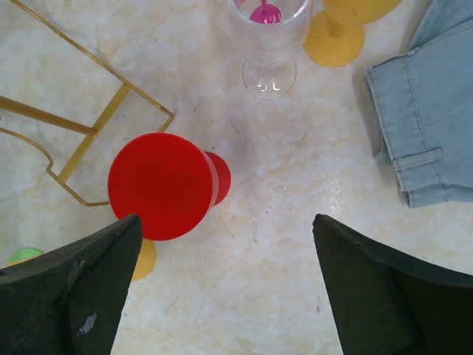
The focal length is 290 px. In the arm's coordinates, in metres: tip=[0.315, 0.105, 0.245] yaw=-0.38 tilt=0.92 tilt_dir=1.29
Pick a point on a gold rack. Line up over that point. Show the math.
Gold rack: pixel (13, 106)
Where the gripper would land: (254, 202)
Offset right in the picture ≈ -0.187 m
Offset up in the picture ≈ 0.082 m
Picture right, in the arm's axes = (cos(yaw), sin(yaw)) = (cos(-0.38), sin(-0.38)) = (0.929, -0.371)
Picture up, in the arm's axes = (-sin(yaw), cos(yaw)) = (0.371, 0.929)
Move = offset right × picture right + offset up × picture up = -0.187 × (0.929, -0.371) + 0.082 × (0.371, 0.929) = (-0.143, 0.146) m
Goal = tip + move = (0.315, 0.105) + (-0.143, 0.146) = (0.172, 0.251) m
Distance to move = √((-0.143)² + 0.146²) = 0.204 m
Lined up before moving (within 0.02 m)? 0.204 ≥ 0.02, so no
